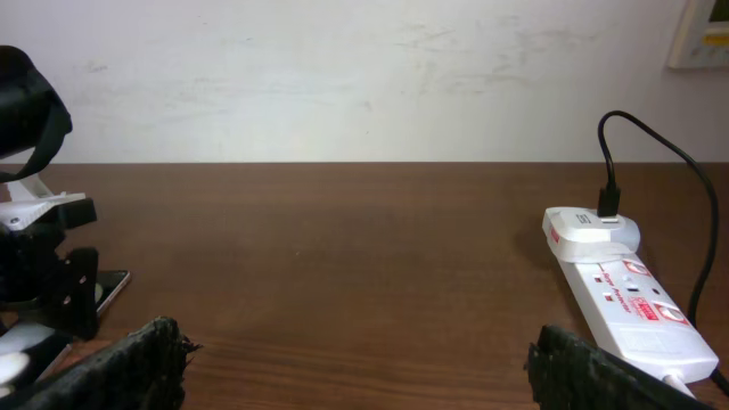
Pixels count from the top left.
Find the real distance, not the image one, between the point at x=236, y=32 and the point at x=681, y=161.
around 71.1 cm
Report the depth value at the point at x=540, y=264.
around 37.5 cm
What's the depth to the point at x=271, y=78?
around 59.0 cm
